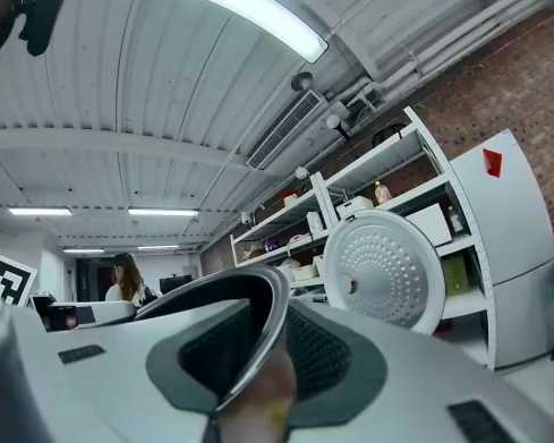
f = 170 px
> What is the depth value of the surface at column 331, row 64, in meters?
Looks like 1.280 m.
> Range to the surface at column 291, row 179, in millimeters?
2595 mm.
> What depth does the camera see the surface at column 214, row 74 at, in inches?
Close to 46.1 in.
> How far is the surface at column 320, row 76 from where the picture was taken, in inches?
It's 55.3 in away.
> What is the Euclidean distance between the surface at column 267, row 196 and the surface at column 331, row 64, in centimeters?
It's about 224.0 cm.
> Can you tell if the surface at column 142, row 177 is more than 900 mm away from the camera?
Yes
